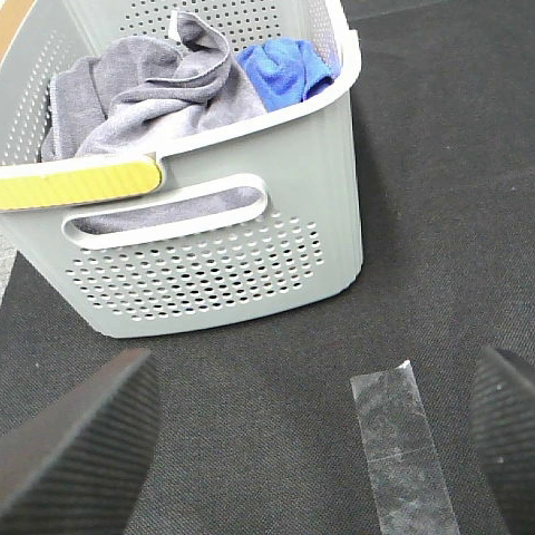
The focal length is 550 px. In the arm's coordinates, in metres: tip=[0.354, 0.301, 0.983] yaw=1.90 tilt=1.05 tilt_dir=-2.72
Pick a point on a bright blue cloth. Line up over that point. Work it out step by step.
Bright blue cloth: pixel (285, 69)
Spot straight below the gripper: below the picture
Error right in the picture ≈ -0.048 m
Error up in the picture ≈ 0.392 m
Picture right, in the arm's axes = (cos(yaw), sin(yaw)) = (cos(1.90), sin(1.90)) = (-0.323, 0.946)
Picture up, in the arm's axes = (-sin(yaw), cos(yaw)) = (-0.946, -0.323)
Move = error right · picture right + error up · picture up = -0.048 · (-0.323, 0.946) + 0.392 · (-0.946, -0.323) = (-0.355, -0.172) m
Target = tip + move = (0.354, 0.301) + (-0.355, -0.172) = (-0.001, 0.129) m
Length of the move = √((-0.355)² + (-0.172)²) = 0.394 m
Lined up already (within 0.02 m)? 0.394 ≥ 0.02, so no
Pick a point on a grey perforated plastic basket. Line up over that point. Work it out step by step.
Grey perforated plastic basket: pixel (216, 279)
Spot straight below the gripper: below the picture
Error right in the picture ≈ -0.093 m
Error up in the picture ≈ 0.171 m
Picture right, in the arm's axes = (cos(yaw), sin(yaw)) = (cos(1.90), sin(1.90)) = (-0.323, 0.946)
Picture up, in the arm's axes = (-sin(yaw), cos(yaw)) = (-0.946, -0.323)
Move = error right · picture right + error up · picture up = -0.093 · (-0.323, 0.946) + 0.171 · (-0.946, -0.323) = (-0.132, -0.143) m
Target = tip + move = (0.354, 0.301) + (-0.132, -0.143) = (0.222, 0.158) m
Length of the move = √((-0.132)² + (-0.143)²) = 0.195 m
Lined up already (within 0.02 m)? 0.195 ≥ 0.02, so no
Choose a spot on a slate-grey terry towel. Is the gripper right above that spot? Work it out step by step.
Slate-grey terry towel: pixel (144, 95)
Spot straight below the gripper: below the picture
Error right in the picture ≈ -0.170 m
Error up in the picture ≈ 0.353 m
Picture right, in the arm's axes = (cos(yaw), sin(yaw)) = (cos(1.90), sin(1.90)) = (-0.323, 0.946)
Picture up, in the arm's axes = (-sin(yaw), cos(yaw)) = (-0.946, -0.323)
Move = error right · picture right + error up · picture up = -0.170 · (-0.323, 0.946) + 0.353 · (-0.946, -0.323) = (-0.279, -0.275) m
Target = tip + move = (0.354, 0.301) + (-0.279, -0.275) = (0.075, 0.026) m
Length of the move = √((-0.279)² + (-0.275)²) = 0.392 m
Lined up (within 0.02 m)? 0.392 ≥ 0.02, so no
